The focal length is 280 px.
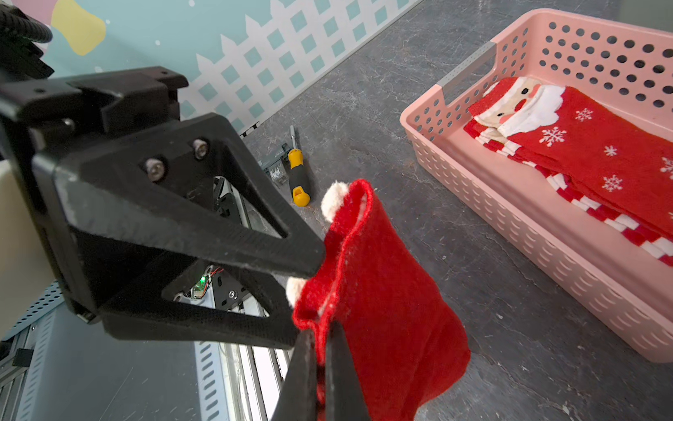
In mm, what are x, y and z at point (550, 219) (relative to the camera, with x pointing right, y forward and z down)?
(222, 310, 8)

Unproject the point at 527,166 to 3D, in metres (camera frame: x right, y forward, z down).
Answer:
(0.223, 0.342, -0.050)

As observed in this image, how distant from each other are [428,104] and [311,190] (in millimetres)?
208

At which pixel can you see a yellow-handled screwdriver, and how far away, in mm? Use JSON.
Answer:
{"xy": [298, 177], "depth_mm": 434}

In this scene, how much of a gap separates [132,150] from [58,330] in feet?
2.292

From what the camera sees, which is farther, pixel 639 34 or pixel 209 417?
pixel 209 417

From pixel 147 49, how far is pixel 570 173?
656mm

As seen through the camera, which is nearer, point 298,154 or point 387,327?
point 387,327

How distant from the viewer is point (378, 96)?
1.621 feet

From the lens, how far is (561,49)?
345 millimetres

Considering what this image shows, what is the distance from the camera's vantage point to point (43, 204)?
3.44 inches

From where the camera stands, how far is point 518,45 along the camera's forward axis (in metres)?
0.357

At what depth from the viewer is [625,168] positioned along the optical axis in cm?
27.8

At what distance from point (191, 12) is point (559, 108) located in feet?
1.902

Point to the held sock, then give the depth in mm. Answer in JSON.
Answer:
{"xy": [380, 296], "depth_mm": 110}

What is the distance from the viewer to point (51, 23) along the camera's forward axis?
1.284ft

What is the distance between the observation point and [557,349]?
10.47 inches

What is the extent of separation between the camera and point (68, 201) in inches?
2.73
